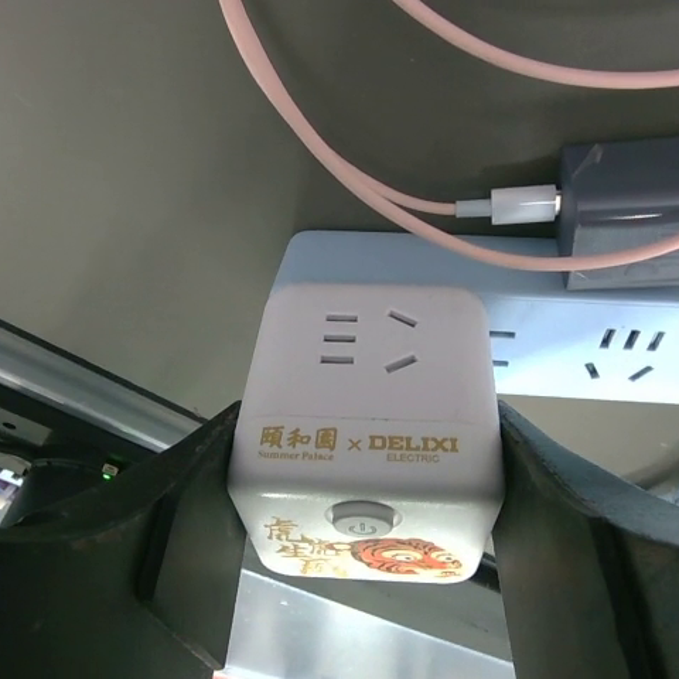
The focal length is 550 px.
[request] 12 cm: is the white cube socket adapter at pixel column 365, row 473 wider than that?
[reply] nope
